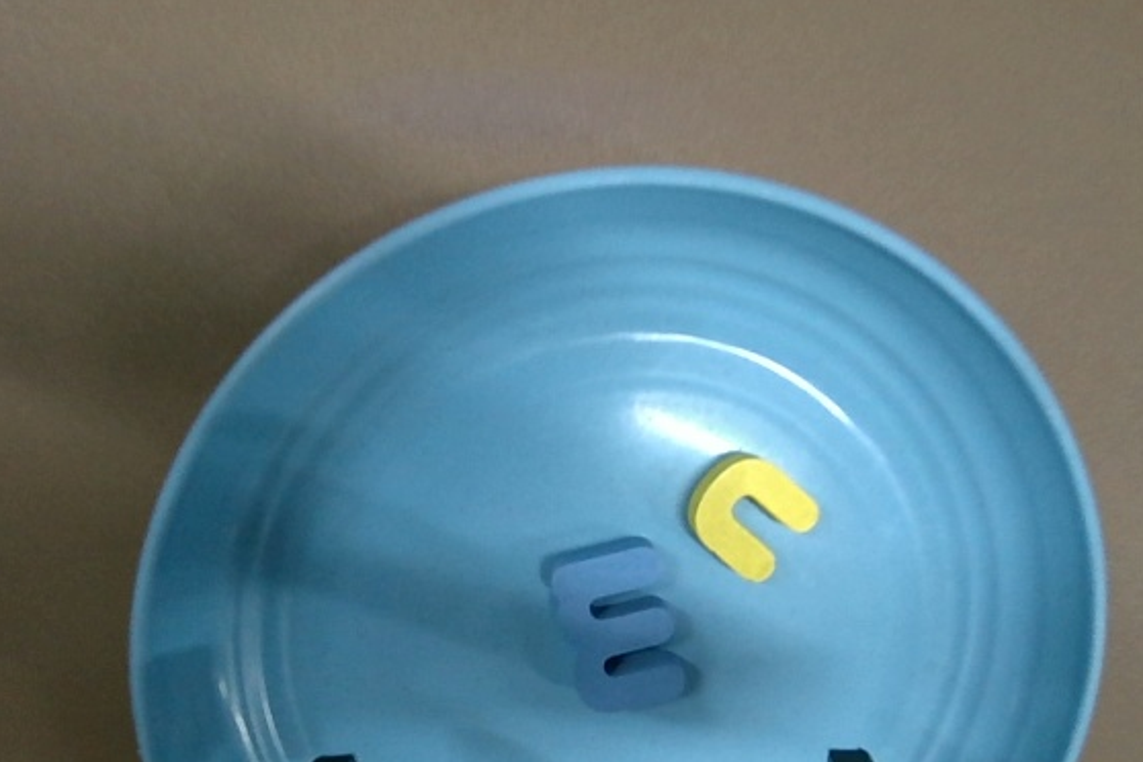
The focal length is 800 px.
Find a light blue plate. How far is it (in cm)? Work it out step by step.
Pixel: (398, 494)
Edge pixels: (140, 565), (1103, 565)
Apparent size = 1103 - 140 = 963 px
Physical size ~ 18.7 cm
Distance from the camera = focal length * physical size / apparent size = 800 * 18.7 / 963 = 15.5 cm
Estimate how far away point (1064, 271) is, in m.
0.181
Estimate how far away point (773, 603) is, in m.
0.182
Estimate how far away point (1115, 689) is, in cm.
20.4
